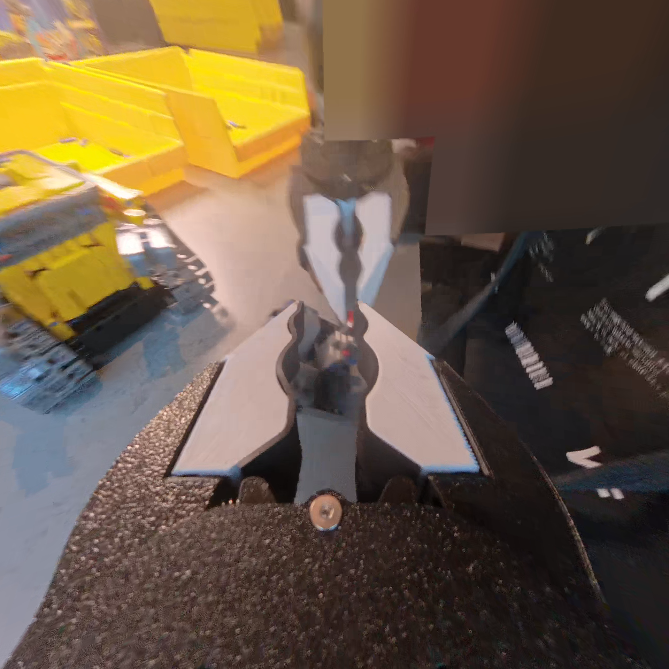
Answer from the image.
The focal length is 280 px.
Question: Compare the depth of the point at (434, 264) and the point at (583, 392). Which is farther?
Answer: the point at (434, 264)

Question: How far is the point at (282, 259) from me, looking through this camera?
Answer: 32.4 cm

Question: Which object, the point at (623, 618) or the point at (199, 125), has more distance to the camera?
Answer: the point at (199, 125)

Question: Does the point at (438, 520) fall at a range of less than 2.6 cm from the camera?
Answer: no

Question: Please tell me the depth of the point at (171, 121) as seen from the camera.
Answer: 37.3 cm

